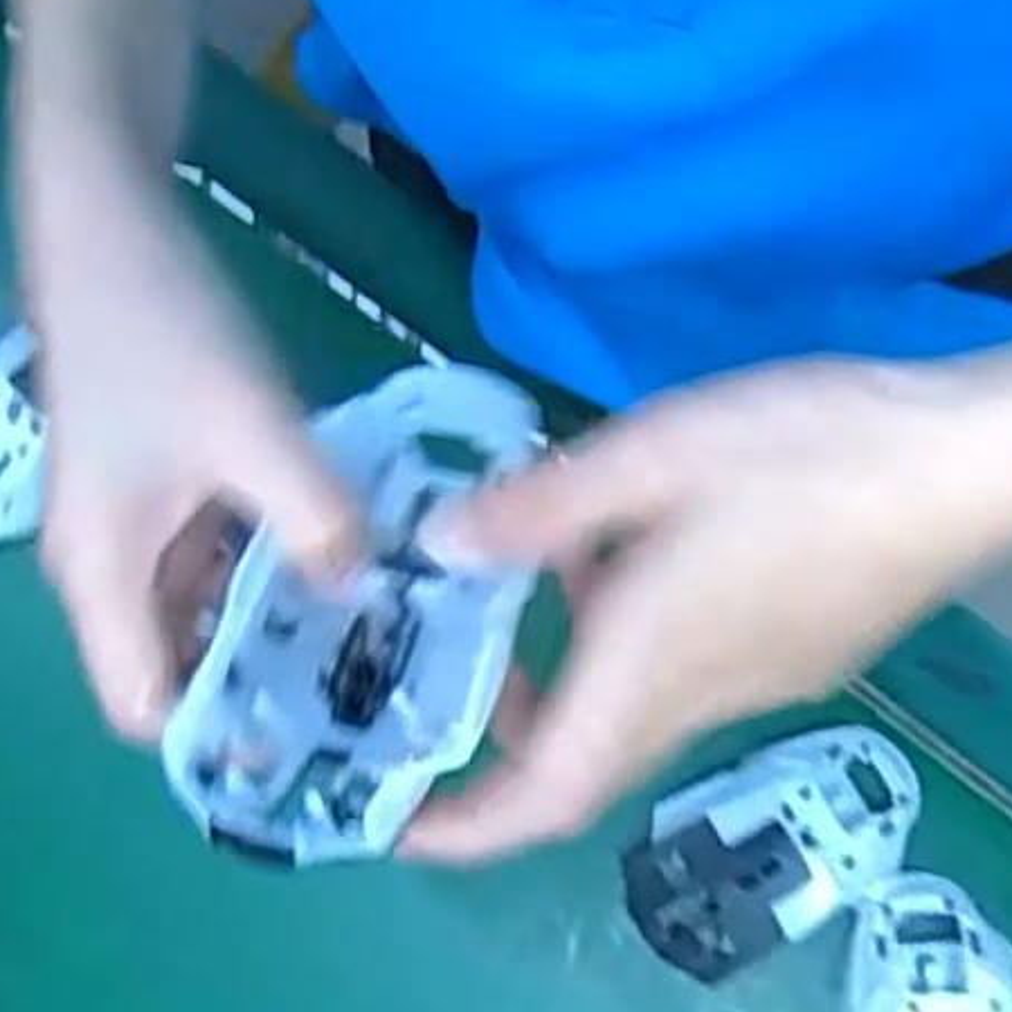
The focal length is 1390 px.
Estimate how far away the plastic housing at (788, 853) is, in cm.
52.0
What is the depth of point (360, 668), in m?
0.28
